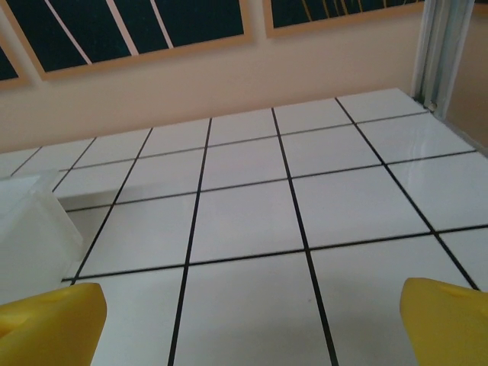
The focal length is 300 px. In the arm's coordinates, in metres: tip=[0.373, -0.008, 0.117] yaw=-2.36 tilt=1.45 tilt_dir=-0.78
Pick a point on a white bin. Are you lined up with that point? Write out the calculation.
White bin: pixel (41, 242)
Spot straight below the gripper: below the picture
Gap right in the picture ≈ -0.172 m
Gap up in the picture ≈ 0.112 m
Picture right, in the arm's axes = (cos(yaw), sin(yaw)) = (cos(-2.36), sin(-2.36)) = (-0.710, -0.704)
Picture up, in the arm's axes = (-sin(yaw), cos(yaw)) = (0.704, -0.710)
Move = gap right × picture right + gap up × picture up = -0.172 × (-0.710, -0.704) + 0.112 × (0.704, -0.710) = (0.201, 0.042) m
Target = tip + move = (0.373, -0.008) + (0.201, 0.042) = (0.574, 0.034) m
Length of the move = √(0.201² + 0.042²) = 0.205 m
Lined up (within 0.02 m)? 0.205 ≥ 0.02, so no
